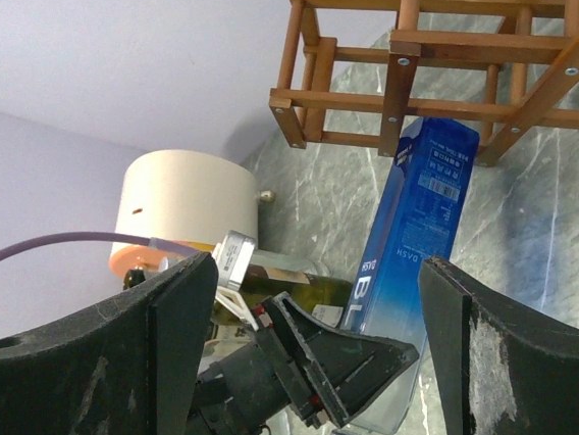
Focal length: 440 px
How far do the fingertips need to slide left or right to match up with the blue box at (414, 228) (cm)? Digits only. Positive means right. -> 7.3
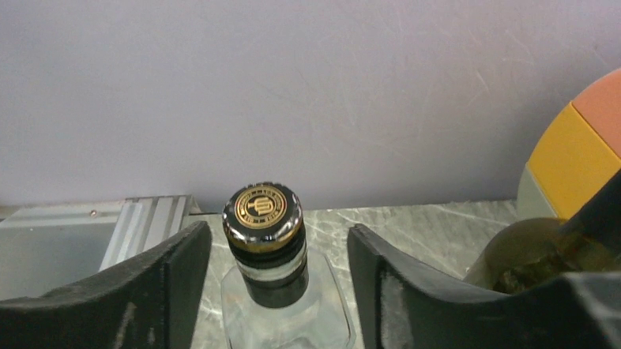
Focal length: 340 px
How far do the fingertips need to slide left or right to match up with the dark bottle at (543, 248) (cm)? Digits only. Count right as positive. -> 13.6
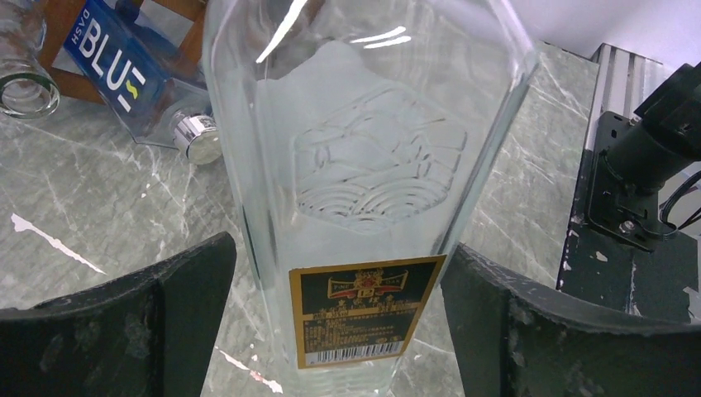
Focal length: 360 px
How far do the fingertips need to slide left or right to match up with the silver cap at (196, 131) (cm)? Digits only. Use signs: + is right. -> -10.6
